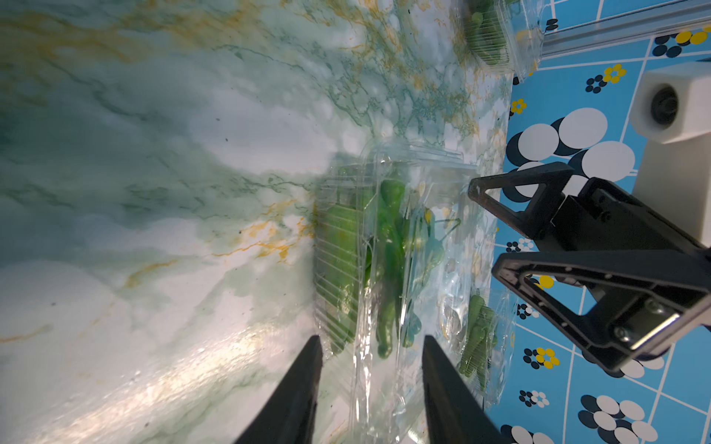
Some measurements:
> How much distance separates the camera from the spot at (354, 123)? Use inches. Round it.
7 inches
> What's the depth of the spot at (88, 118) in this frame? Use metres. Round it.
0.09 metres
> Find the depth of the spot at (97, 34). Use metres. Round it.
0.09 metres
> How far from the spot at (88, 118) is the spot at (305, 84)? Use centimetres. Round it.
10 centimetres
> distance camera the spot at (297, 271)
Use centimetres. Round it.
16 centimetres
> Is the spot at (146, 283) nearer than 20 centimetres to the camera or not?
yes
